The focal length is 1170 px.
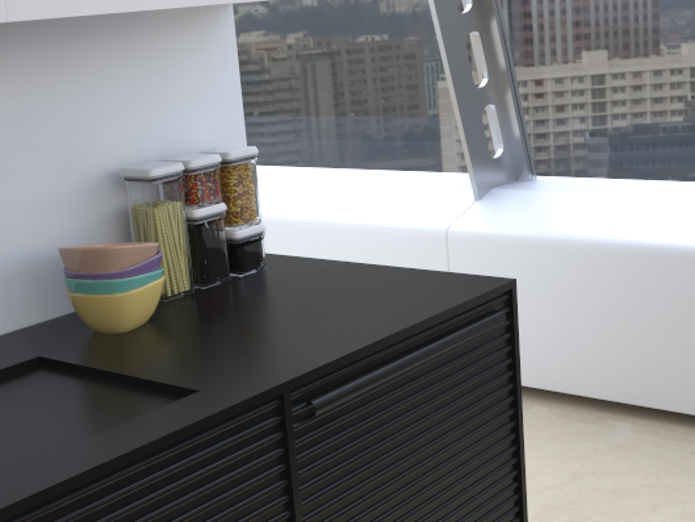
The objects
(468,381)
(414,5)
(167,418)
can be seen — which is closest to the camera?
(167,418)

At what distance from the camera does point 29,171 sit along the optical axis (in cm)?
259

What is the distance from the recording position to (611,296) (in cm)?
401

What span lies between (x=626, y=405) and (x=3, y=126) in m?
2.56

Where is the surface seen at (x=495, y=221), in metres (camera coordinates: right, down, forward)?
(0.55, -0.15, 4.34)

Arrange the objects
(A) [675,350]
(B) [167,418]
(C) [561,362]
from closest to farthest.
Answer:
(B) [167,418]
(A) [675,350]
(C) [561,362]

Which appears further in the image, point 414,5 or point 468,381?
point 414,5

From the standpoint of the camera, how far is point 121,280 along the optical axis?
2419mm

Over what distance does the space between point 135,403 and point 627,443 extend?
7.32 ft

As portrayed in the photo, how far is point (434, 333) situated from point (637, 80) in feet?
6.96

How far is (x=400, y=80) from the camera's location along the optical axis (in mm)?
4879

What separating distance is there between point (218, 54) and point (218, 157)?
13.8 inches

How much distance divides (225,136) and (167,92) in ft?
0.74

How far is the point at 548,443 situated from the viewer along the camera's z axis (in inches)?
154

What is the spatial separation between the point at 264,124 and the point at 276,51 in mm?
412

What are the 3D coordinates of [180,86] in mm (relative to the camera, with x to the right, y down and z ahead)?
(-418, -437, 2922)

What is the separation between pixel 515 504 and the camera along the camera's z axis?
9.12 feet

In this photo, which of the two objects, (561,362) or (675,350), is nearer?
(675,350)

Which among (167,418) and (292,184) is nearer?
(167,418)

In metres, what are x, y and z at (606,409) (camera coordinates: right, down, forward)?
(0.93, 0.53, 4.18)

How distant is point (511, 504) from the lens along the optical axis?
2.77 meters

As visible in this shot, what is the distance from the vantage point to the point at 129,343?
7.89 ft

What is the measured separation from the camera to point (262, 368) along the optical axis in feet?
7.12
